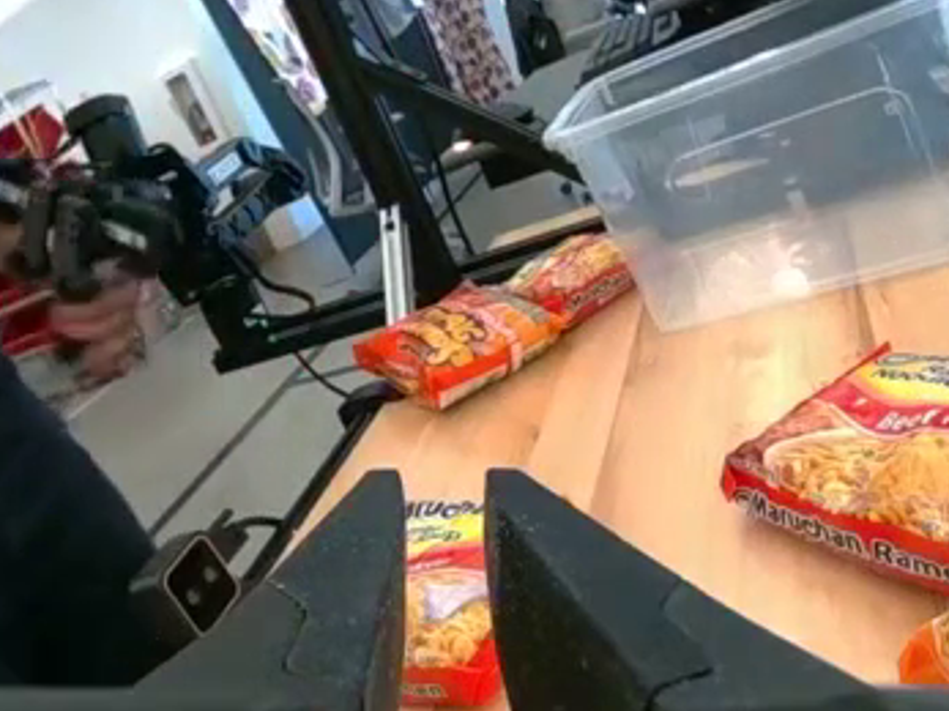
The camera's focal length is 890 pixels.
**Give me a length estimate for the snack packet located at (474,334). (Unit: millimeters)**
116 millimeters.

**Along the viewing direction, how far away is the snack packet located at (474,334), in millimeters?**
624 millimeters.

